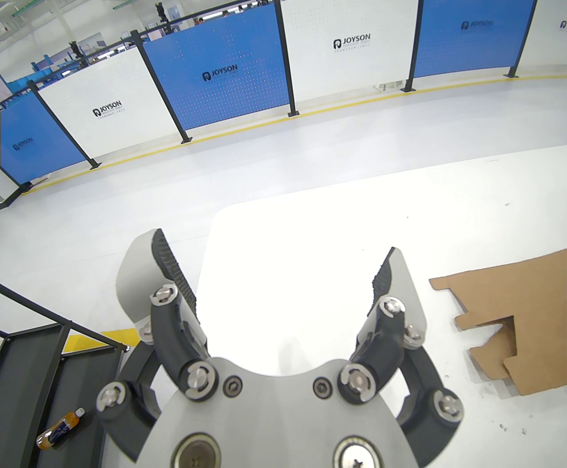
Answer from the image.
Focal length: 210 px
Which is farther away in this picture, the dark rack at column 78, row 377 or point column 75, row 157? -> Point column 75, row 157, by depth.
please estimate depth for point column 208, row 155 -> Around 2.30 m.
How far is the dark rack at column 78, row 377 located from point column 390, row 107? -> I get 3.31 m.
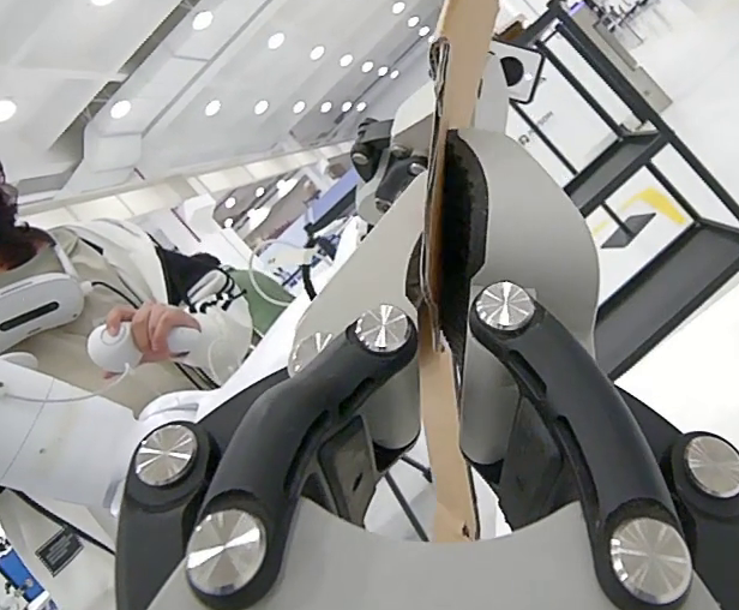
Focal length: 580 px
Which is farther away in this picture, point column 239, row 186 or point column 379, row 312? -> Point column 239, row 186, by depth.
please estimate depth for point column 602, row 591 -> Around 0.06 m.
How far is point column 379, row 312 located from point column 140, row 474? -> I get 0.04 m.
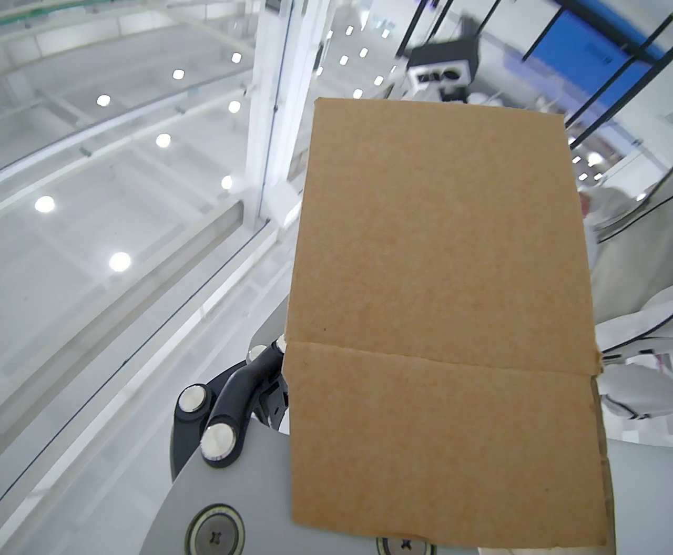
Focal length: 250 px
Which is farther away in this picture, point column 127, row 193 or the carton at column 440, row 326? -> Point column 127, row 193, by depth.
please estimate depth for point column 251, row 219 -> Around 3.99 m.
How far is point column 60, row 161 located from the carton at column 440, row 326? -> I get 3.94 m.
